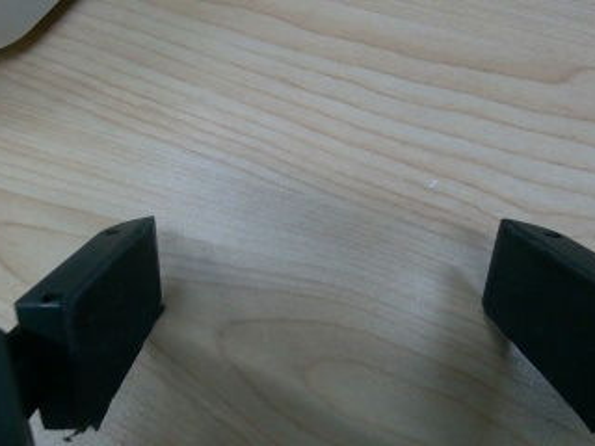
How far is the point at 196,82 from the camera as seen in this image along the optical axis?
0.134 m

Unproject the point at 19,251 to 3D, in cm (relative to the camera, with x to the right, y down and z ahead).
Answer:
(-7.4, 0.8, 10.4)

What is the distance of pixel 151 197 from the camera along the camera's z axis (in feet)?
0.370

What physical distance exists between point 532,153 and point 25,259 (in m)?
0.148

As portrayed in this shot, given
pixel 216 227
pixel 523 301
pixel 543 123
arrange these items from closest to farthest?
1. pixel 523 301
2. pixel 216 227
3. pixel 543 123

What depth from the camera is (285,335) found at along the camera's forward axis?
0.096m

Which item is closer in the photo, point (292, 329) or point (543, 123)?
point (292, 329)

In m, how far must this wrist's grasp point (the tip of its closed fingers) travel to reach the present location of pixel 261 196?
0.022

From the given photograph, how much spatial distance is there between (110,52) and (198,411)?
0.403 ft

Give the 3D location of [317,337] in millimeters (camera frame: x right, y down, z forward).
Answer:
(5, 27, 96)

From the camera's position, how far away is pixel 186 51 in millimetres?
141

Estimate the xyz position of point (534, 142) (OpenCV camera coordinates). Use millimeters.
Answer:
(73, -25, 126)

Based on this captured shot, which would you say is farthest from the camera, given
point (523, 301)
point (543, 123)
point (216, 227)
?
point (543, 123)

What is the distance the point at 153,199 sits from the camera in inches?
4.43

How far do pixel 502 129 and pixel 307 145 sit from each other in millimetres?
62

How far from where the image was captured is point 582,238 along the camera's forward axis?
0.111m

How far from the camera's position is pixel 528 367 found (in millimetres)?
95

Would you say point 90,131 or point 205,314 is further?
point 90,131

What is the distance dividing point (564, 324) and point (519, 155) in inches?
2.69

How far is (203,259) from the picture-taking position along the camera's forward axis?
0.105 m

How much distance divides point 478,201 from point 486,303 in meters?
0.031

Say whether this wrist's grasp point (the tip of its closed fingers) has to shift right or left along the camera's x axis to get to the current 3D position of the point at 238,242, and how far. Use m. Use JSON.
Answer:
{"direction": "left", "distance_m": 0.020}

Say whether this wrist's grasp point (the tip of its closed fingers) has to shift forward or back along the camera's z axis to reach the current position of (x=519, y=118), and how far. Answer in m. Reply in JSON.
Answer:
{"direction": "forward", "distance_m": 0.018}

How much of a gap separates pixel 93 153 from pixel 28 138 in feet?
0.073

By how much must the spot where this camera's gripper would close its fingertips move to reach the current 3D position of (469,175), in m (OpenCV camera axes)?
(0.046, -0.022, 0.007)

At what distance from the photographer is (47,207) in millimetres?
110

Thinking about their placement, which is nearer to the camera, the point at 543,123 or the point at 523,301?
the point at 523,301
